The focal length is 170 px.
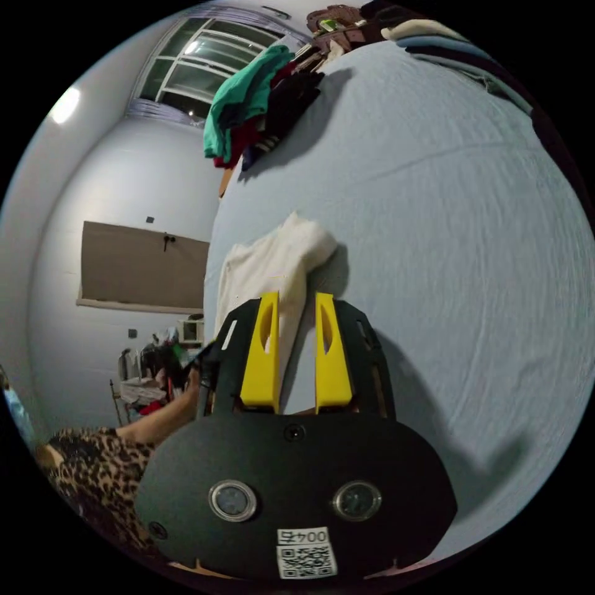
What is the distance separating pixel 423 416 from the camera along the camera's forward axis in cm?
10.6

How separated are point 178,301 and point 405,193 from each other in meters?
2.60

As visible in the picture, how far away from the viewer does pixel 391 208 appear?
0.476 feet

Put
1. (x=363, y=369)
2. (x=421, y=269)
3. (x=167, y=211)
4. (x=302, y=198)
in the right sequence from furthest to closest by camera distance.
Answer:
1. (x=167, y=211)
2. (x=302, y=198)
3. (x=421, y=269)
4. (x=363, y=369)

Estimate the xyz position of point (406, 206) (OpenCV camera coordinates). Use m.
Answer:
(0.104, -0.093, 0.132)

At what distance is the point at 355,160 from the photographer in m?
0.18

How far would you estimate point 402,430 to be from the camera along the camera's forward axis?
0.04 metres

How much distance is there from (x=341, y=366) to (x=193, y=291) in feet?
8.31

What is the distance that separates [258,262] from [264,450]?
292mm

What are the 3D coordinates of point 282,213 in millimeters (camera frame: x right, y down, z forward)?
(-31, -165, 293)

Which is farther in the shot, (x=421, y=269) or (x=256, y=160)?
(x=256, y=160)

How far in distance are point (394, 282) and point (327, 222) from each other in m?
0.12

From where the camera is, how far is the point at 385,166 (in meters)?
0.15

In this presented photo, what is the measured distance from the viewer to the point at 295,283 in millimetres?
195

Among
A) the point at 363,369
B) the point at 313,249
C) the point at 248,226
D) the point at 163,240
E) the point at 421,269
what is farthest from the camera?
the point at 163,240

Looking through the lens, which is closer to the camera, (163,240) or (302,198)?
(302,198)

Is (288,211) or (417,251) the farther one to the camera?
(288,211)

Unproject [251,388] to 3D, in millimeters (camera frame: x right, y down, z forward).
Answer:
(-20, 35, 64)

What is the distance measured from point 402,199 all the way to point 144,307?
269.5cm

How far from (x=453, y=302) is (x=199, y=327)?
2.26 metres

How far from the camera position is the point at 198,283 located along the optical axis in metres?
2.11

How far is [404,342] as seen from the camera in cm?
13.1

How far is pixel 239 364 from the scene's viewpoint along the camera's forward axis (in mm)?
73
